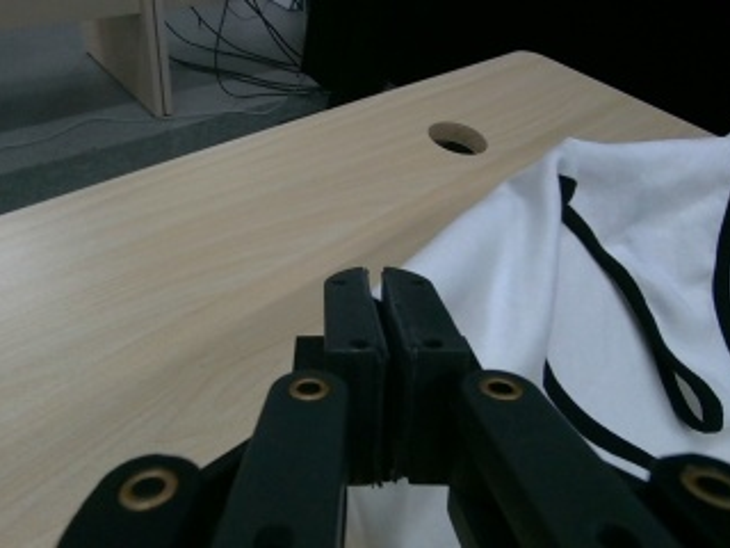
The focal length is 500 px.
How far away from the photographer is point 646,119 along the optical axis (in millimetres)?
512

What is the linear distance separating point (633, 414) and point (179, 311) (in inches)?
8.79

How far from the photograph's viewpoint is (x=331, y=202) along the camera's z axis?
32.2 centimetres

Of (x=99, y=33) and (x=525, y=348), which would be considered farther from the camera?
(x=99, y=33)

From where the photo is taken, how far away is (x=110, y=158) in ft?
4.570

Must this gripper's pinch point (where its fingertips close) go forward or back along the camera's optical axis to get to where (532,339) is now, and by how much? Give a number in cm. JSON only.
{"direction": "forward", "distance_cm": 9.8}

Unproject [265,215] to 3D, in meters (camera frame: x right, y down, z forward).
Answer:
(-0.061, -0.036, 0.301)

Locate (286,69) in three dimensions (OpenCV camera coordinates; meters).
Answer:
(-0.315, -0.811, 1.948)

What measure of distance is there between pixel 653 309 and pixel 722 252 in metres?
0.061

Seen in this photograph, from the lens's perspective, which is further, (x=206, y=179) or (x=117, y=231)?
(x=206, y=179)

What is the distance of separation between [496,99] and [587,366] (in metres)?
0.316

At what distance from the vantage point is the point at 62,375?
0.204 metres

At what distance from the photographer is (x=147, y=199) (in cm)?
29.2

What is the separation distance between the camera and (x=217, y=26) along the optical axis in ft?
6.817

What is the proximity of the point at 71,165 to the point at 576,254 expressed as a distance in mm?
1450

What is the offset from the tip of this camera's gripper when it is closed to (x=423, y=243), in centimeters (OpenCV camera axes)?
(3.3, -2.7, 19.5)

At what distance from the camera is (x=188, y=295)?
0.247 meters

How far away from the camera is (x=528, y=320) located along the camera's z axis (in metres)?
0.213

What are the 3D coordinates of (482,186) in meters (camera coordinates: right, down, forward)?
(0.085, -0.064, 0.367)

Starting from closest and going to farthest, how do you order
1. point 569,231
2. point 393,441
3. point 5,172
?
point 393,441
point 569,231
point 5,172

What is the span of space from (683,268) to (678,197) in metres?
0.040

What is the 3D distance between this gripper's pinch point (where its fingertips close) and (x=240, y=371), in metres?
0.129

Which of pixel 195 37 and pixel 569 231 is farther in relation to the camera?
pixel 195 37

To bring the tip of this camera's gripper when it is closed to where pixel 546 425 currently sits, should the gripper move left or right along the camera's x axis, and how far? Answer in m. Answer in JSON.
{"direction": "right", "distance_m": 0.021}

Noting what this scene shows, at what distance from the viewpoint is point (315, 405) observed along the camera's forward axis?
0.221 ft

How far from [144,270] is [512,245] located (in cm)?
18.4

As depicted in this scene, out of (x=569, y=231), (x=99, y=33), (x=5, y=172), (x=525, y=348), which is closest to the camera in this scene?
(x=525, y=348)
